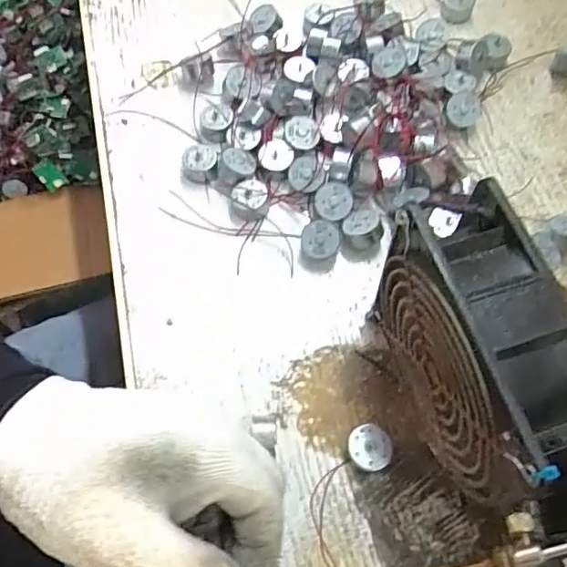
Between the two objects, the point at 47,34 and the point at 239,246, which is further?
the point at 47,34

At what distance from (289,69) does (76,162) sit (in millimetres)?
271

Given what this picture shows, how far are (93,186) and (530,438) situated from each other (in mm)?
487

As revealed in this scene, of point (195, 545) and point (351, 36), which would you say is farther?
point (351, 36)

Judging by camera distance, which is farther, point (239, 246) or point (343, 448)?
point (239, 246)

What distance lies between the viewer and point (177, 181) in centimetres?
36.9

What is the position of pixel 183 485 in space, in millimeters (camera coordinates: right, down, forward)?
(-40, 81, 220)

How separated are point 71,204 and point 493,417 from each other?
0.475m

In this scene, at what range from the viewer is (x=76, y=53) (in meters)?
0.521

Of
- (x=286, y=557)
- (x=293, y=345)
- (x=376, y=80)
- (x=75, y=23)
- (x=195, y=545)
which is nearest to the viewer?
(x=195, y=545)

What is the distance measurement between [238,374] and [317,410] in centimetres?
5.0

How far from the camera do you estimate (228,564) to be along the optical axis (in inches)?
8.71

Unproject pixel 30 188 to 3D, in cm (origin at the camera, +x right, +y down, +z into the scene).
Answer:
(-26.6, -10.0, 57.3)

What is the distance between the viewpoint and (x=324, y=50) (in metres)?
0.388

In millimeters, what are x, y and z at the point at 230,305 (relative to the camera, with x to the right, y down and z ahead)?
(-33, 14, 337)

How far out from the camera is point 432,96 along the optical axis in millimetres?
379

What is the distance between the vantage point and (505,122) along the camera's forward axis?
0.385 meters

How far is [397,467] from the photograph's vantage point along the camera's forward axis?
0.971 feet

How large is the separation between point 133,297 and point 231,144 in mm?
122

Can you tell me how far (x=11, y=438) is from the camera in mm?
219

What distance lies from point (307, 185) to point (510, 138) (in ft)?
0.489

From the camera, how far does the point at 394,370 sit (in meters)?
0.318

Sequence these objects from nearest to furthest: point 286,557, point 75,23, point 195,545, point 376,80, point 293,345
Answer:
point 195,545
point 286,557
point 293,345
point 376,80
point 75,23
